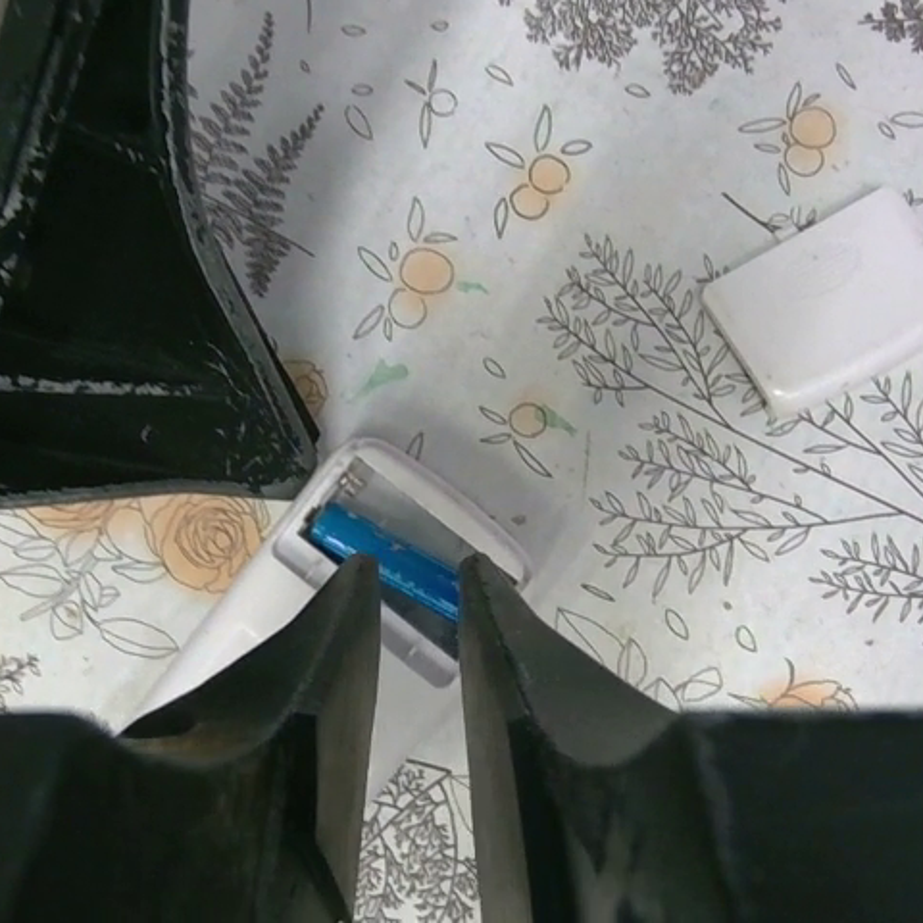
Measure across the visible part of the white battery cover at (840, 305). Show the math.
Physical size ~ 3.6 cm
Opposite edges: (798, 232), (880, 374)
Size in pixels = sqrt((880 - 798)**2 + (374 - 232)**2) = 164 px
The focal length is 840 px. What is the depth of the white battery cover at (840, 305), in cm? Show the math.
Distance = focal length * physical size / size in pixels = 840 * 3.6 / 164 = 18.4 cm
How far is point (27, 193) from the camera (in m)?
0.108
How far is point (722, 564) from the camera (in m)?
0.188
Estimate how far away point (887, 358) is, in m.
0.180
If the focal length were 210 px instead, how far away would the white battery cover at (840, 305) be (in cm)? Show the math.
Distance = focal length * physical size / size in pixels = 210 * 3.6 / 164 = 4.6 cm
